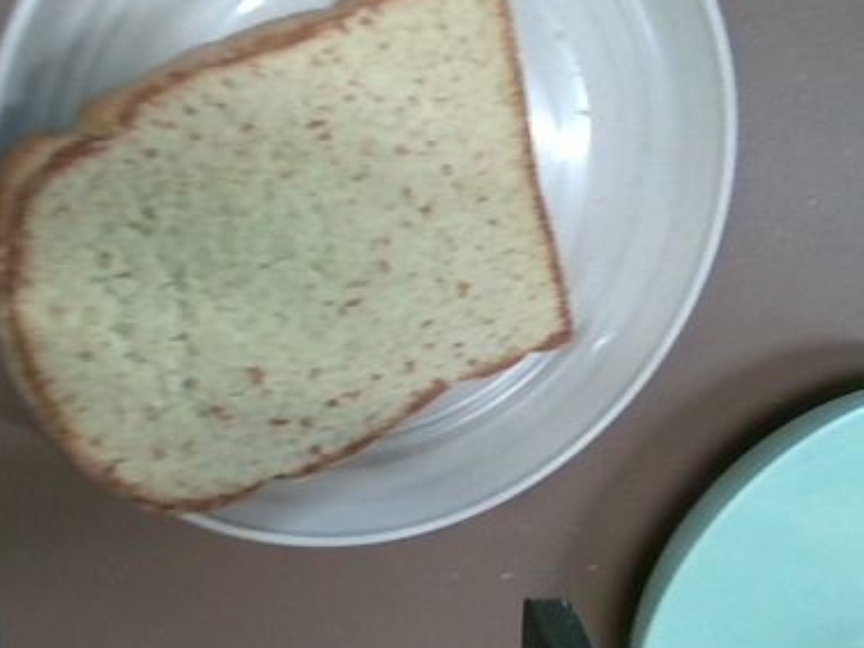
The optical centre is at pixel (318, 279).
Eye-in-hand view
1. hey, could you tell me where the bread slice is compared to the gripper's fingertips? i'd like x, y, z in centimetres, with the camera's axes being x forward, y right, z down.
5.4, 0.1, -7.3
